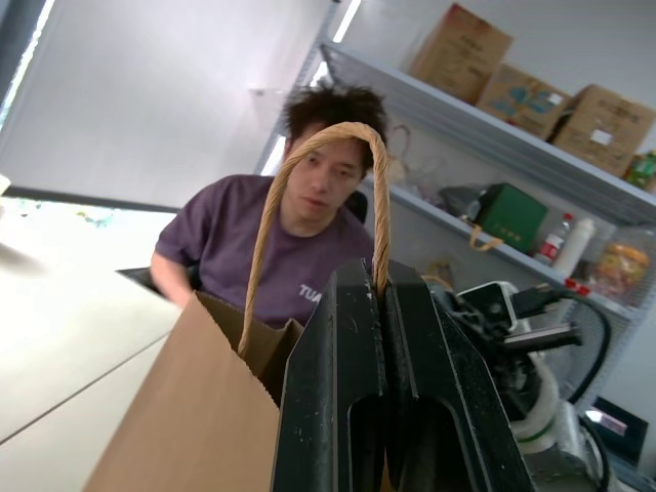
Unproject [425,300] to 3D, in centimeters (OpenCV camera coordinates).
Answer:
(1.8, 1.0, 7.5)

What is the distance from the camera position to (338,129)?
0.111m

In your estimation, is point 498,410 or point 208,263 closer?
point 498,410

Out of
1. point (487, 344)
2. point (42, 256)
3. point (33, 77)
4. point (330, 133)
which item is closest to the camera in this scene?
point (330, 133)

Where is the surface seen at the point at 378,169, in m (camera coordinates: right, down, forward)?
(0.012, -0.018, 0.096)

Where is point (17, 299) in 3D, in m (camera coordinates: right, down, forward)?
(-0.365, 0.065, 0.470)

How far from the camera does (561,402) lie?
0.303 meters

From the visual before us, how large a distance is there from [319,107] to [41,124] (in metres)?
0.586

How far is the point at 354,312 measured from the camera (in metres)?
0.070

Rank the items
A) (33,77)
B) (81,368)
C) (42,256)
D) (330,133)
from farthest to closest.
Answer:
(33,77), (42,256), (81,368), (330,133)

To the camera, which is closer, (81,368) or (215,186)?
(81,368)

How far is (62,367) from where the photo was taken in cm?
40.5

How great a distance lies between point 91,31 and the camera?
2.778 feet

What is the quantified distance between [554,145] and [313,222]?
1006 mm

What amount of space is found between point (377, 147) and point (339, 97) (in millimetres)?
685

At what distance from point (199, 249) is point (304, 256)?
0.812 feet

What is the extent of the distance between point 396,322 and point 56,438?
1.224 feet

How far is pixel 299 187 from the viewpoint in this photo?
79.4 cm

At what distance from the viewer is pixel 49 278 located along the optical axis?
0.548 meters

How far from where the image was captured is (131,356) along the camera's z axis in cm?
48.6

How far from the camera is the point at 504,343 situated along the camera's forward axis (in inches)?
10.22

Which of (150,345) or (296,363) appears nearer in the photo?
(296,363)

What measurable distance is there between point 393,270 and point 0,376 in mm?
421
